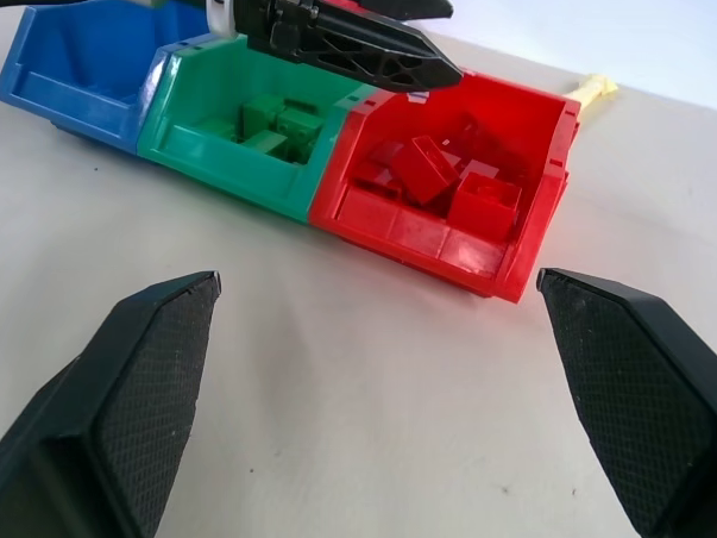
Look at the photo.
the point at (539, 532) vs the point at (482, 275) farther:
The point at (482, 275)
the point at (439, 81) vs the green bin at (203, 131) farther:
The green bin at (203, 131)
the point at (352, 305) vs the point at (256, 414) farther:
The point at (352, 305)
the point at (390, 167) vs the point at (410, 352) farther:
The point at (390, 167)
